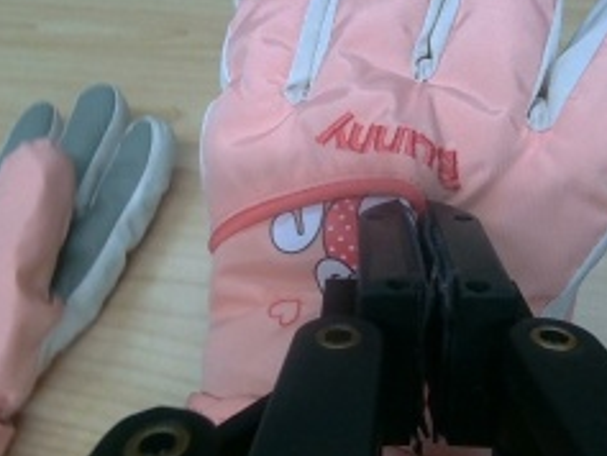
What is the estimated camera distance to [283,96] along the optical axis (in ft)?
0.493

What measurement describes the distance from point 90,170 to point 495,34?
0.185 m

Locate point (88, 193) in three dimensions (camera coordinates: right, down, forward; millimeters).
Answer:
(-92, -15, 251)

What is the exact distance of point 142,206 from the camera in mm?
247

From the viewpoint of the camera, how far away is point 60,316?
224 mm

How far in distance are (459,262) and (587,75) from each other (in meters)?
0.079

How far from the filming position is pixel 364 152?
0.430 ft

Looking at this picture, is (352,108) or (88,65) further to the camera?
(88,65)

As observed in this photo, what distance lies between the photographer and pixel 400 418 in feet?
0.269

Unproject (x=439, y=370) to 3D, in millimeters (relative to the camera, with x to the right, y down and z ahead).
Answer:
(20, 21, 82)

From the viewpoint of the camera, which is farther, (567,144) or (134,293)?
(134,293)

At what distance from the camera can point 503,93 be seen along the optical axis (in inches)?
5.29

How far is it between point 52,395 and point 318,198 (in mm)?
163

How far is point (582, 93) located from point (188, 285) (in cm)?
17.8

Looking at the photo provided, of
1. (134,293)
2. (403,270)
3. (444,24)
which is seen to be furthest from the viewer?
(134,293)

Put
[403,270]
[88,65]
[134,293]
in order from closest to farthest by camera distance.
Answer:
[403,270] → [134,293] → [88,65]

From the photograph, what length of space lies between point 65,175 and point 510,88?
0.172m

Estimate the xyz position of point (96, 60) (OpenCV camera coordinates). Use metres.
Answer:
(-0.119, -0.098, 0.335)

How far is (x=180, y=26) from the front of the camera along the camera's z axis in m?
0.341

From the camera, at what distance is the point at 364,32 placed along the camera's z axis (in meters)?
0.148

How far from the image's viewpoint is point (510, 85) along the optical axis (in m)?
0.135

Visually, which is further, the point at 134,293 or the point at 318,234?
the point at 134,293

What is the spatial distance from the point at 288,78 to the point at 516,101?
0.061 meters
